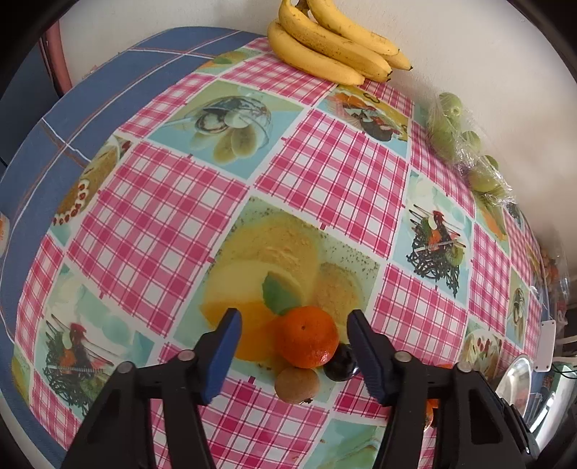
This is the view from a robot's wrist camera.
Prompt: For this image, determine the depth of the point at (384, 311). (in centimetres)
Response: 15.7 cm.

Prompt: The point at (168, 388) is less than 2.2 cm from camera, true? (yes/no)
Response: No.

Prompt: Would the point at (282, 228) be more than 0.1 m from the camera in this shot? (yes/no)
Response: Yes.

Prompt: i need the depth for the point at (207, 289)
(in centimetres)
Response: 13.5 cm.

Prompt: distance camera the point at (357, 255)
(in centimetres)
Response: 16.4 cm.

